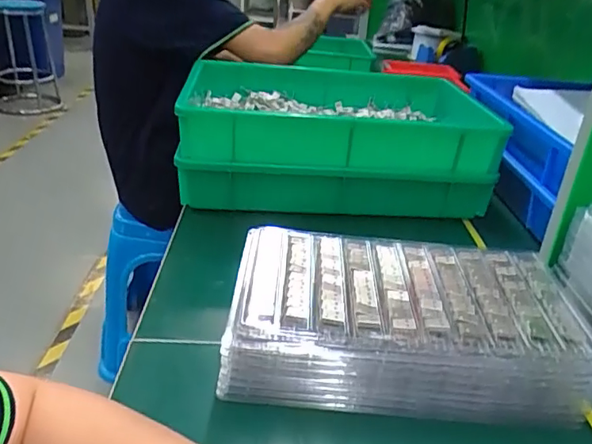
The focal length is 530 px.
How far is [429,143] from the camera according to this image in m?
0.686

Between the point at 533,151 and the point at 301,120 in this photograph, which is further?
the point at 533,151

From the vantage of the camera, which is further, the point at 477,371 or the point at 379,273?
the point at 379,273

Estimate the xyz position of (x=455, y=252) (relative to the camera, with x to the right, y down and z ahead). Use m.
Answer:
(0.157, 0.030, 0.519)

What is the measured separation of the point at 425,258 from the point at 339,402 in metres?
0.163

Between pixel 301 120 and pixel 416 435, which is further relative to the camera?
pixel 301 120

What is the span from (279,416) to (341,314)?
10.1cm

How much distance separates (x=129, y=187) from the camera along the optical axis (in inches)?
52.05

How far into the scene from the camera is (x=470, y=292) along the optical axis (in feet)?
1.529

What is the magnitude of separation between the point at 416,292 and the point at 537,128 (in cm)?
40.2

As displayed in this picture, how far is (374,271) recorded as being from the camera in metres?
0.484

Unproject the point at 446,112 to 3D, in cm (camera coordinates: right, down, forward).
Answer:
(25.9, -18.8, 90.6)

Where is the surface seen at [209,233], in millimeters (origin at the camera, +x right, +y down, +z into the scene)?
(-110, 15, 689)

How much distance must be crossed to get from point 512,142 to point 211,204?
17.74 inches

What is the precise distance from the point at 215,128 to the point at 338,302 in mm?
300

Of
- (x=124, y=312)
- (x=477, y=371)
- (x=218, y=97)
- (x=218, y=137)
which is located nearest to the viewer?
(x=477, y=371)

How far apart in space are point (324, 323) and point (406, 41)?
5.261 ft

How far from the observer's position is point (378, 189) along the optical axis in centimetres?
71.3

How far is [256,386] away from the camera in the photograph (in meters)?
0.423

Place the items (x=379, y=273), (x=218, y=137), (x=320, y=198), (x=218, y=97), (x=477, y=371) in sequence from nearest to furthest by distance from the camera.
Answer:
(x=477, y=371), (x=379, y=273), (x=218, y=137), (x=320, y=198), (x=218, y=97)

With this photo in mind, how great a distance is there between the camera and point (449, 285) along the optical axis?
1.556ft

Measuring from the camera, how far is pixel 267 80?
35.53 inches

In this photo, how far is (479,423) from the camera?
42.2 centimetres
